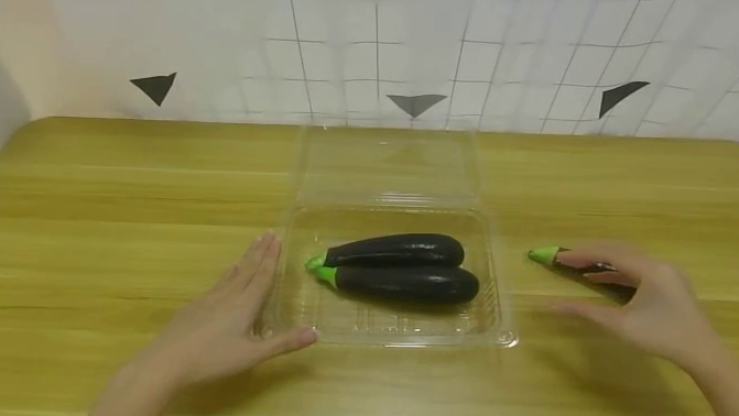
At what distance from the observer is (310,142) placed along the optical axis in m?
0.69

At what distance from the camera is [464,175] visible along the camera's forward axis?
66.1cm

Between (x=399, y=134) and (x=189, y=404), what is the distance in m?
0.43

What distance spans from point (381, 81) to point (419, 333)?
333 millimetres

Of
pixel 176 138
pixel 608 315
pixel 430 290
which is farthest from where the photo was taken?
pixel 176 138

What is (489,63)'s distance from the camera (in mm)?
609

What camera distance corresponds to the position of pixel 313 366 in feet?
1.64

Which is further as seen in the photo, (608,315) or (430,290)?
(430,290)

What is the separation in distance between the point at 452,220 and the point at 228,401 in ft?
0.97

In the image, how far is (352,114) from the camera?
692 millimetres

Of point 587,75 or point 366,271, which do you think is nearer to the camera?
point 366,271

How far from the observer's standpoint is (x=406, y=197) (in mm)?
628

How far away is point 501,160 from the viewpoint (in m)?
0.69

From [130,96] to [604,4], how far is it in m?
0.57

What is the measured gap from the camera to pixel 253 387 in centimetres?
48.6

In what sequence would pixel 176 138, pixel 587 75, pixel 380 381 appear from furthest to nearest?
pixel 176 138, pixel 587 75, pixel 380 381

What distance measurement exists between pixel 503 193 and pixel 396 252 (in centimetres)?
18.4

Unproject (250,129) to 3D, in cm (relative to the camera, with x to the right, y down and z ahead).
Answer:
(-16.8, -12.3, 73.3)

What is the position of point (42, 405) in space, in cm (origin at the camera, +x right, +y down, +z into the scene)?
(-28.6, 19.0, 47.5)

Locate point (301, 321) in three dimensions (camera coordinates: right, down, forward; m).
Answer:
(-0.066, 0.124, 0.525)

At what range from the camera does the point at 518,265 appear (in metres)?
0.57

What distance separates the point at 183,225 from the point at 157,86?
0.643 feet
